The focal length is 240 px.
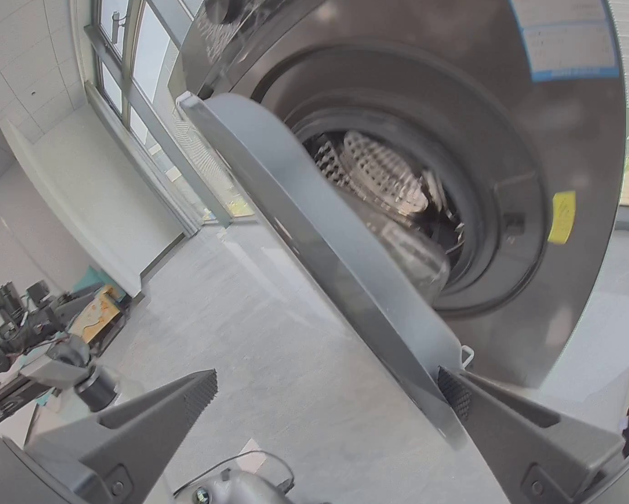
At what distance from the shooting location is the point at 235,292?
1.385 meters

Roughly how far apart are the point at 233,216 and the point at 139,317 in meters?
1.516

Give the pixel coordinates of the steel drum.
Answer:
(394, 187)

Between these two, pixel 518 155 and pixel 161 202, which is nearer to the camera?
pixel 518 155

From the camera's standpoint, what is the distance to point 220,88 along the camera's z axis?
0.281 meters

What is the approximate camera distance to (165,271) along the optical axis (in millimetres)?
2823

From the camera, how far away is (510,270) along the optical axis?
0.731 feet

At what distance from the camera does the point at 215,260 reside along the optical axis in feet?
6.659

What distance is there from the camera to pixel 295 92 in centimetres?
23.0

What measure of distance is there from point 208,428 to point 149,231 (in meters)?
3.272

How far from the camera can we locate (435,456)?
37.4 centimetres

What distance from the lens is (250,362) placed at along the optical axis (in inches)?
34.84

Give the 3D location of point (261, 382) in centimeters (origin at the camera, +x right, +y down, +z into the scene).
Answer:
(-19.3, 47.1, 78.3)

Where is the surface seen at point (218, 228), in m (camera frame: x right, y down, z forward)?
(-1.213, -0.296, 2.859)

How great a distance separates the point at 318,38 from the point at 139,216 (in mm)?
3804

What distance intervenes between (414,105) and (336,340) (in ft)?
2.402

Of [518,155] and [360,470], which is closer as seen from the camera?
[518,155]
